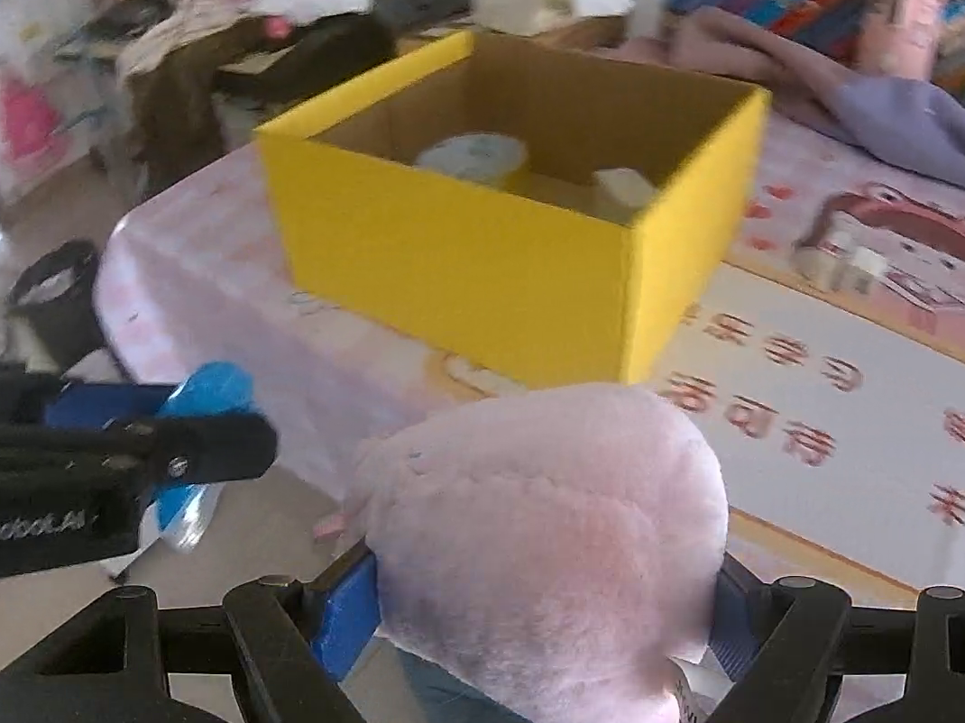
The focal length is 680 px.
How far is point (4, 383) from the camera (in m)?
0.161
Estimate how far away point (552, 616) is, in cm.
10.7
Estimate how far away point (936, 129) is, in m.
0.530
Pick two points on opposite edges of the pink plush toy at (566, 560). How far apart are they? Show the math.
True size ≈ 6.3 cm
Edge pixels: (375, 565), (725, 556)
Size in the image = √((725 − 375)² + (565 − 556)²) = 350 px
